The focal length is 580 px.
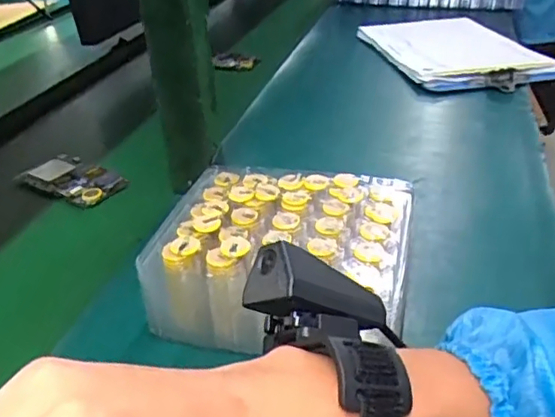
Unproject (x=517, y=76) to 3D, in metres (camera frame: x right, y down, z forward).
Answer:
(0.327, -0.180, 0.792)

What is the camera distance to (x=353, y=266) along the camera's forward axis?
1.189 feet

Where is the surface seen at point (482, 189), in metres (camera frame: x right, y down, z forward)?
(0.205, -0.019, 0.579)

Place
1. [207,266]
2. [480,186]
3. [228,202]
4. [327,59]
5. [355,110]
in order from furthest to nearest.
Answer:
[327,59] > [355,110] > [480,186] > [228,202] > [207,266]

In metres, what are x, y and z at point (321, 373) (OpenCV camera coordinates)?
(0.017, 0.066, 0.230)

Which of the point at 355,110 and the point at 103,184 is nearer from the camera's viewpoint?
the point at 103,184

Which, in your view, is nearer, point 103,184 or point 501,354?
point 501,354

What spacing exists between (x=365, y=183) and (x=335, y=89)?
15.62 inches

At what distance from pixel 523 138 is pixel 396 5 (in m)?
0.58

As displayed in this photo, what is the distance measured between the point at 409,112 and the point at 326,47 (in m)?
0.23

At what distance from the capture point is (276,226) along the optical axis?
0.41m

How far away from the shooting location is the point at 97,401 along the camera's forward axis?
0.528 feet

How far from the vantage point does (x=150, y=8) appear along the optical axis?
17.53 inches

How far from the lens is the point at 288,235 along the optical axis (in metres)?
0.39

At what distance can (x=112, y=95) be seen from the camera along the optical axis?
879 millimetres

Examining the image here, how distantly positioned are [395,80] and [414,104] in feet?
0.26

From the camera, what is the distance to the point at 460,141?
0.65m

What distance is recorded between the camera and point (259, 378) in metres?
0.22

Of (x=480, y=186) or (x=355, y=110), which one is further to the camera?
(x=355, y=110)

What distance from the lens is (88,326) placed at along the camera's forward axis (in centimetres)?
41.8

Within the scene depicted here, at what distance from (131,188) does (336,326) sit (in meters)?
0.41

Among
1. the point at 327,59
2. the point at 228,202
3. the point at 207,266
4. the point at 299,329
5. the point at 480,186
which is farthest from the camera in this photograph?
the point at 327,59

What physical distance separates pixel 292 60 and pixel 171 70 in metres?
0.41
